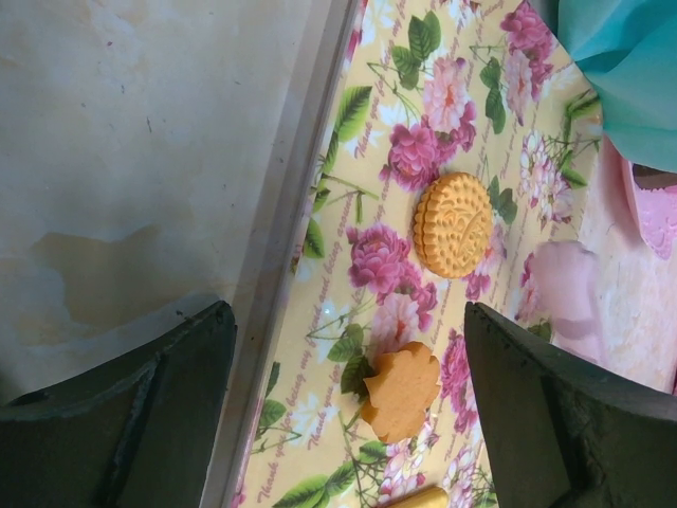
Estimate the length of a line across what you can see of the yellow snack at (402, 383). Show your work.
Physical span ≈ 4.2 cm
Endpoints: (377, 435), (422, 344)
Apparent span = sqrt((422 - 377)^2 + (435 - 344)^2) = 102 px
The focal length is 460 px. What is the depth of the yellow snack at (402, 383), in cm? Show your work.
Depth = focal length * physical span / apparent span = 460 * 4.2 / 102 = 18.9 cm
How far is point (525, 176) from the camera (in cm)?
26.1
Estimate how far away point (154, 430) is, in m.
0.089
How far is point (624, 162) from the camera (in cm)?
34.5
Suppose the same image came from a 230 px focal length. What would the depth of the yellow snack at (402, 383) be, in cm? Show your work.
Depth = focal length * physical span / apparent span = 230 * 4.2 / 102 = 9.5 cm
